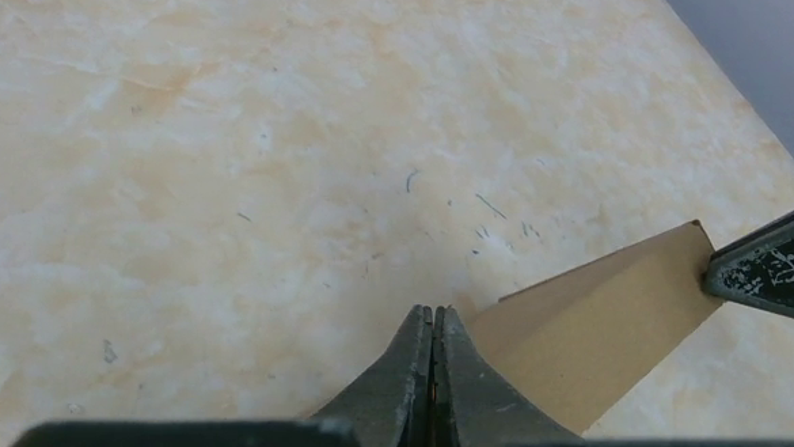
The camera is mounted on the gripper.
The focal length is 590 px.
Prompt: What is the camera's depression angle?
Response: 51 deg

